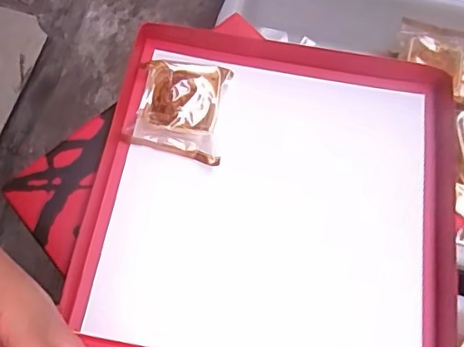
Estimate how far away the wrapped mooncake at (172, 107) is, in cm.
58.8
